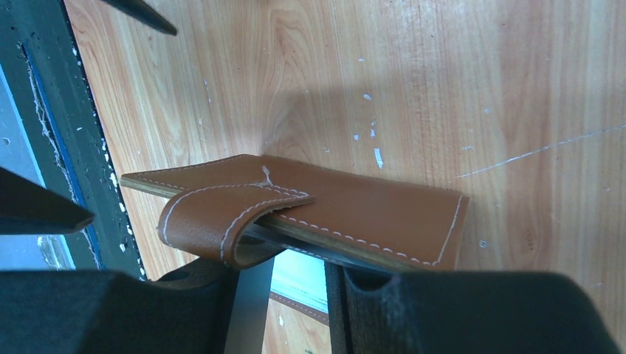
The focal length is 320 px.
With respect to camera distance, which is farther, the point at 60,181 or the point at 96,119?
the point at 60,181

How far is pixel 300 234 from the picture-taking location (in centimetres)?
8.6

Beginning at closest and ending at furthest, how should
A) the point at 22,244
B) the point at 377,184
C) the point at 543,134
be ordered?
the point at 543,134 → the point at 377,184 → the point at 22,244

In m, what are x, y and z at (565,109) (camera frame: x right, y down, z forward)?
(0.083, -0.021, 0.102)

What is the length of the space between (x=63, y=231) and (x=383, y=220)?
0.395 ft

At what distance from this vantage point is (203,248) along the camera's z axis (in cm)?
8.0

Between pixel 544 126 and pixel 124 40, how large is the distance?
8.96 inches

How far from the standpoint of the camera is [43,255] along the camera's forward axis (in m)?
0.36

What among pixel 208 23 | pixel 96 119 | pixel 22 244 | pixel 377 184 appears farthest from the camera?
pixel 22 244

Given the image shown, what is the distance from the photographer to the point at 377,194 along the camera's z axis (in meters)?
0.12

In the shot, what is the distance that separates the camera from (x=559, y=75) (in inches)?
3.97

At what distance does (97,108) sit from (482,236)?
0.26 m

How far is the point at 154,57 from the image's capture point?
0.19 m

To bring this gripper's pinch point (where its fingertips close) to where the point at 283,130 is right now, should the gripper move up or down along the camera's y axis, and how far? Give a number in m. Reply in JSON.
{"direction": "up", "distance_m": 0.042}

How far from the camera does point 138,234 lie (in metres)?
0.25

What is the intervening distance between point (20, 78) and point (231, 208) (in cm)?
30.9

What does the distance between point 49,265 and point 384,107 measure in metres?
0.42

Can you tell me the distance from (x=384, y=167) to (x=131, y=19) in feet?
0.57

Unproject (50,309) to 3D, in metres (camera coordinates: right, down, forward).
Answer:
(-0.026, 0.013, 0.031)

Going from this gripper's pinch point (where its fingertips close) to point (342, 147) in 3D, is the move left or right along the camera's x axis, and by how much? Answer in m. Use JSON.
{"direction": "right", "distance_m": 0.021}

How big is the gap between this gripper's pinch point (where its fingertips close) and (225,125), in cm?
6.8

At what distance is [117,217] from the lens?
0.26 meters

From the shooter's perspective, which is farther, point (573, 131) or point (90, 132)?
point (90, 132)

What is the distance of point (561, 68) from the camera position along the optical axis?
10.0 centimetres

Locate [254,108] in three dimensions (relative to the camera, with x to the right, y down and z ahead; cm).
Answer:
(-2.9, -3.4, 16.4)

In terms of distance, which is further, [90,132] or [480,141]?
[90,132]

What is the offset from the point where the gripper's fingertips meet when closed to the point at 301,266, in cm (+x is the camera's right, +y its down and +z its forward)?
(0.1, 3.1, 2.7)
